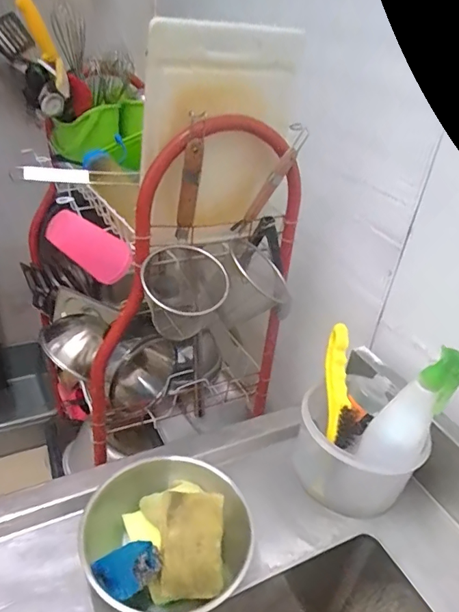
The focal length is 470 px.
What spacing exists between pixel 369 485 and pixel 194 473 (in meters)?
0.26

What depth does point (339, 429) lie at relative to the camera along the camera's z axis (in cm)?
68.4

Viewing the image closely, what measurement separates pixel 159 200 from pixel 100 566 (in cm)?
48.8

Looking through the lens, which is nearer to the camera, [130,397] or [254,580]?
[254,580]

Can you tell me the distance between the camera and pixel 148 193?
0.69 m

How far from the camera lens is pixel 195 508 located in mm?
562

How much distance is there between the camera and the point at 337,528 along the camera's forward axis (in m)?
0.66

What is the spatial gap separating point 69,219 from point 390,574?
731 mm

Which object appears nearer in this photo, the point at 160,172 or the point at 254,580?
the point at 254,580

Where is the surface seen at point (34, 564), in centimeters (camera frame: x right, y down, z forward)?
(-23.8, 31.6, 57.0)

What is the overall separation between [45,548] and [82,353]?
0.49 metres

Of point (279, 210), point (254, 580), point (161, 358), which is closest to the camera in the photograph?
point (254, 580)

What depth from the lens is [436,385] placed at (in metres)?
0.60

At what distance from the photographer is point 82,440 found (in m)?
1.20

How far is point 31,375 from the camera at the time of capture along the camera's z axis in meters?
2.20

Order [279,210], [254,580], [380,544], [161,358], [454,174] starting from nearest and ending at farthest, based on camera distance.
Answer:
[254,580]
[380,544]
[454,174]
[279,210]
[161,358]

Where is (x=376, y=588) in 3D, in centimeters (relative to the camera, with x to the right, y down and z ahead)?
(19.5, 37.5, 62.6)

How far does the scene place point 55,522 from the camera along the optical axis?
0.61m

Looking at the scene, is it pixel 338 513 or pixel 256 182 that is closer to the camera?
pixel 338 513

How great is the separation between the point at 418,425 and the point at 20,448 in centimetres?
165.6

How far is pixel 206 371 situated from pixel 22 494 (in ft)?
1.74

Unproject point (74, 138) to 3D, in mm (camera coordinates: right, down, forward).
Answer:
(-343, -371, 1049)

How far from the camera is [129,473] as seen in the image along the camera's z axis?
1.957 feet
